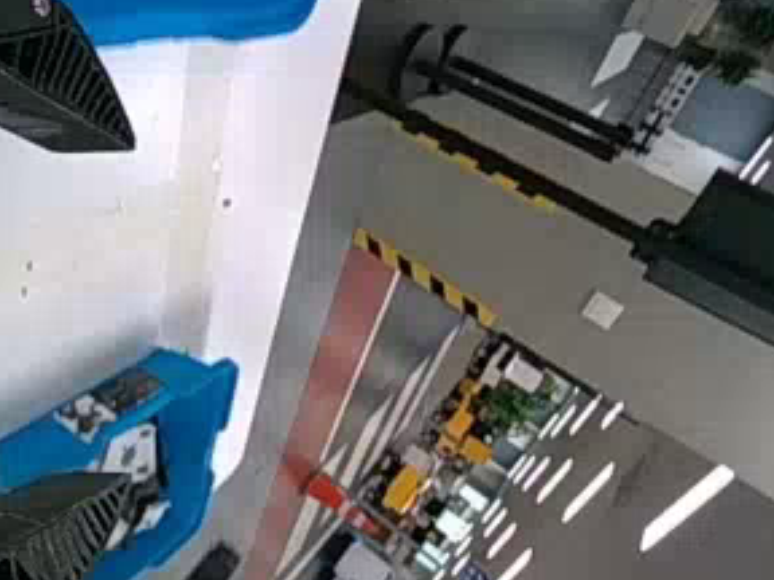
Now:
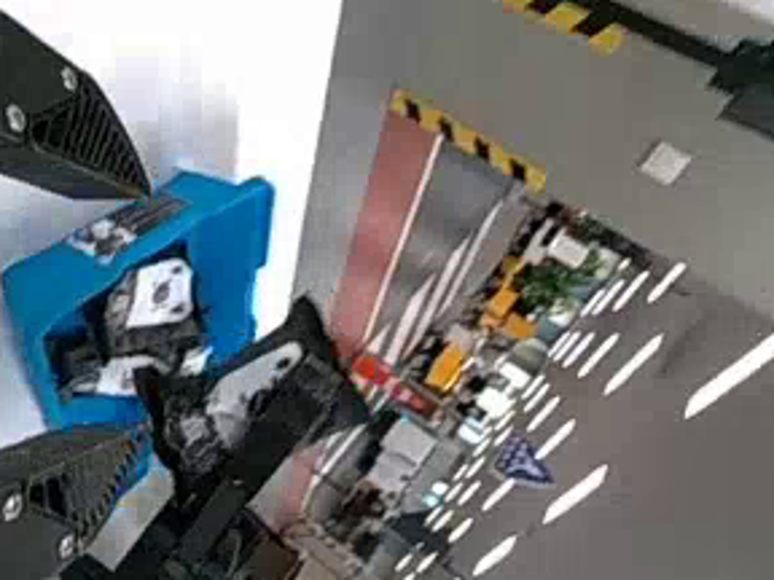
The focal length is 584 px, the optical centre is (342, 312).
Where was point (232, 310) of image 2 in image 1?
[192, 472]
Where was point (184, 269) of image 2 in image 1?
[151, 432]
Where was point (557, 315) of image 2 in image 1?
[514, 438]
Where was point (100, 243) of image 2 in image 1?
[82, 419]
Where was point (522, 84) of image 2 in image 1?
[473, 232]
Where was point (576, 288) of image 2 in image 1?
[532, 412]
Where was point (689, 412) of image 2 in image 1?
[644, 544]
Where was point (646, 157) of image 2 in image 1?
[585, 303]
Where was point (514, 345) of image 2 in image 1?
[472, 467]
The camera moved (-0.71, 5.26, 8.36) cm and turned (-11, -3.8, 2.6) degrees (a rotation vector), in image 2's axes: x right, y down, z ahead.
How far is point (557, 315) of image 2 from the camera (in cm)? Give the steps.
In image 1: (514, 438)
Lens distortion: small
Without the rotation = (514, 438) rotated by (11, 3.8, -2.6) degrees = (556, 317)
Shift in y = 317 - 315 = 2 px, too small to triangulate
Depth by eye ~ 988.9 cm
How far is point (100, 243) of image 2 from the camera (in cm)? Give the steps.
In image 1: (82, 419)
Lens distortion: small
Without the rotation = (82, 419) rotated by (11, 3.8, -2.6) degrees = (134, 315)
Shift in y = 315 - 243 = 72 px
Pixels from centre = 315 - 312 = 3 px
Depth = (focal length * move down - pixels from centre * move ahead) / shift = (584 * 5.26 - 3 * 8.36) / 72 = (3071.84 - 25.08) / 72 = 3046.76 / 72 = 42.3 cm
